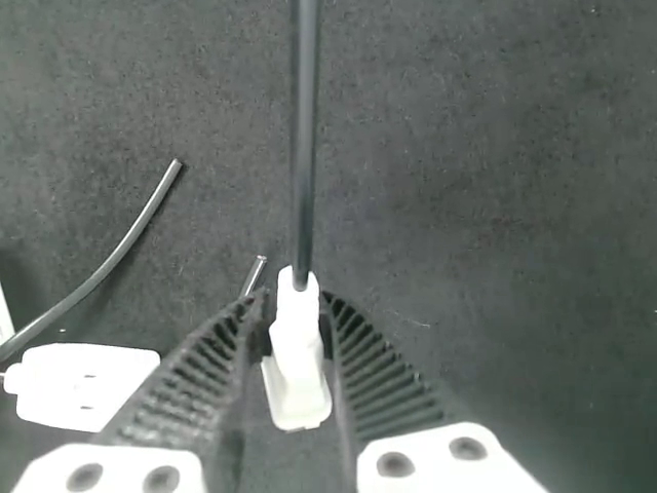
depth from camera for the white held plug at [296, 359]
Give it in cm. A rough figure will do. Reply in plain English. The distance between the camera and the white held plug at [296, 359] comes out to 12 cm.
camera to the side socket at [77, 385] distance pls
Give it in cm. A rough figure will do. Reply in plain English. The side socket at [77, 385] sits 18 cm from the camera.
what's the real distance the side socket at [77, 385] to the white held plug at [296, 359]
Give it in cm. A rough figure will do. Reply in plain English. Between the side socket at [77, 385] and the white held plug at [296, 359], the distance is 11 cm.
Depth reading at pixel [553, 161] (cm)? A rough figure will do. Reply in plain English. The image puts pixel [553, 161] at a depth of 19 cm.
